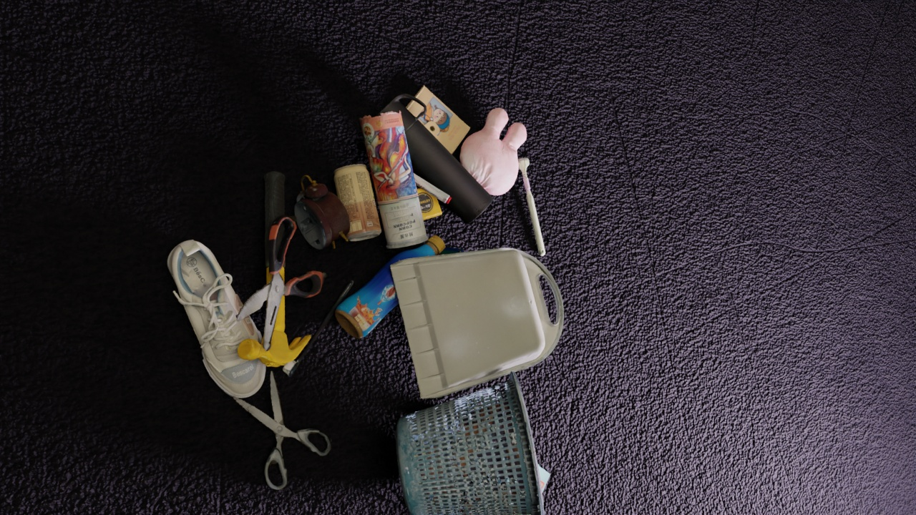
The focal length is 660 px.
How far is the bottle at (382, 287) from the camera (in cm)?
107.1
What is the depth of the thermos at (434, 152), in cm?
113.3
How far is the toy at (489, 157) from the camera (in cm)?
120.7
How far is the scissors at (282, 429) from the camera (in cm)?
96.3
